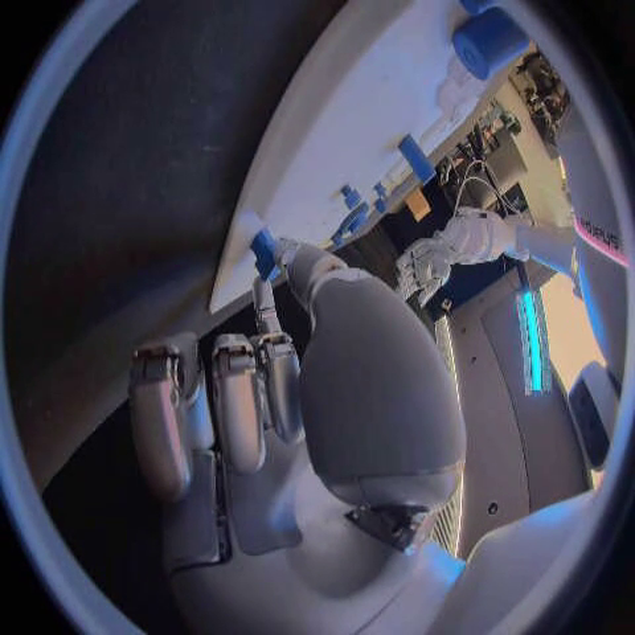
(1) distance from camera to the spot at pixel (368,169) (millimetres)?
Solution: 143mm.
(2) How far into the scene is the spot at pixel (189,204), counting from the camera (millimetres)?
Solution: 63mm.
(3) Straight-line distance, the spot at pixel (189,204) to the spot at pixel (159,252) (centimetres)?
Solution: 2.5cm.
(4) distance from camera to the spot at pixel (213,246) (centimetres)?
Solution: 10.1cm.
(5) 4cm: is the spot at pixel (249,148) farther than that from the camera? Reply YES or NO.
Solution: YES.
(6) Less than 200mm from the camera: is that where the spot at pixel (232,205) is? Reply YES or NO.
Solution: YES.
